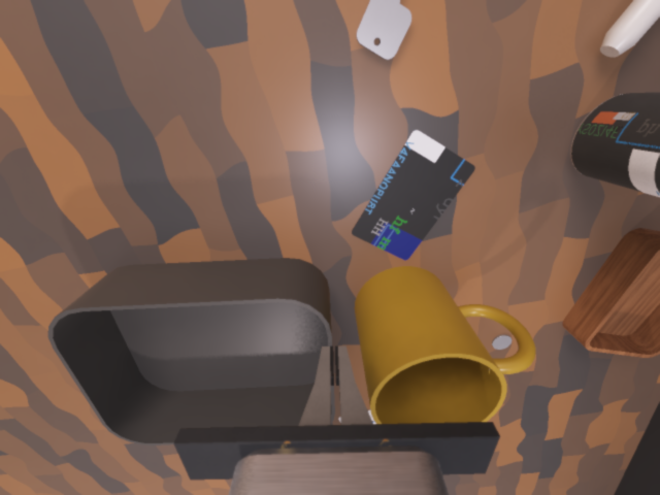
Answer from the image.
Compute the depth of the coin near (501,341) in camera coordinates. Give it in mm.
279 mm
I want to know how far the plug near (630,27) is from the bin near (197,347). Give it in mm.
376 mm
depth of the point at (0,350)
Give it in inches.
10.6 in
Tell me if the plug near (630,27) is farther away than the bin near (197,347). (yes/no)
no
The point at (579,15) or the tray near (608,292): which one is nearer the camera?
the point at (579,15)
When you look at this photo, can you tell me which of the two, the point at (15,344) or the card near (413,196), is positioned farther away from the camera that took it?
the point at (15,344)
